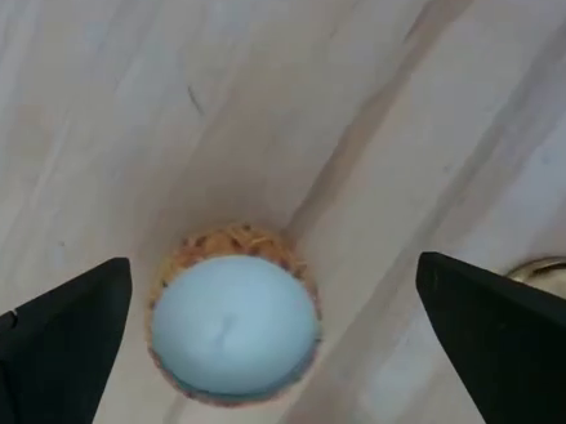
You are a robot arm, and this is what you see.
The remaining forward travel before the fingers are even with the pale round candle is 0.8 inches.
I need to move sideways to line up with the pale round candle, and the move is 0.4 inches left.
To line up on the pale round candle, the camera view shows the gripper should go down.
